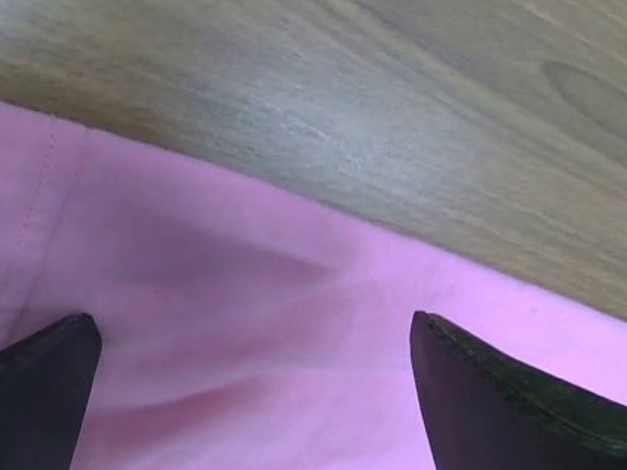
Relative to the camera, is pixel x=122, y=117 farther off than pixel x=360, y=439? Reply YES or NO.
NO

For this image, determine the depth of pixel x=352, y=460. Give it in centimetres. No need to be exact. Write numbers in words.
Twenty centimetres

Is pixel x=526, y=266 less than 8.5 centimetres out from the lens? Reply YES or NO.
NO

Under 10 centimetres from the camera, pixel x=418, y=461? Reply YES or NO.
NO

For pixel x=583, y=140 and pixel x=28, y=2, whose distance to the camera is larger?
Pixel x=583, y=140

